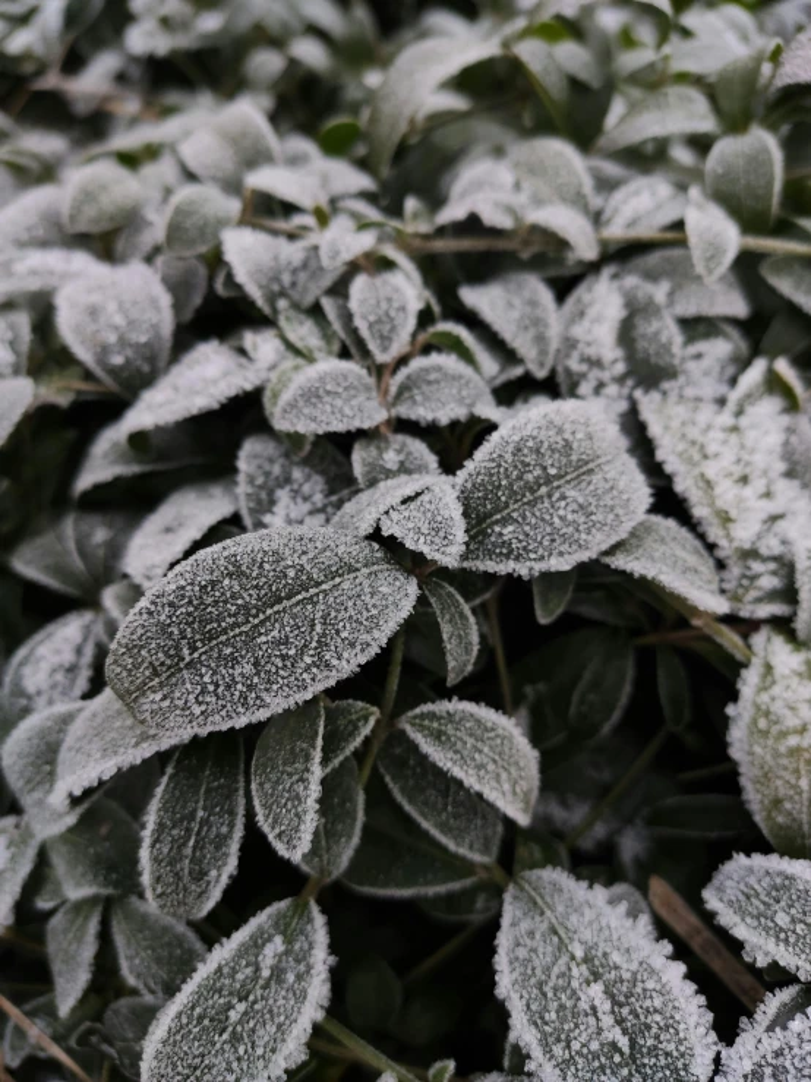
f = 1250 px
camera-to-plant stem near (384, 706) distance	167mm
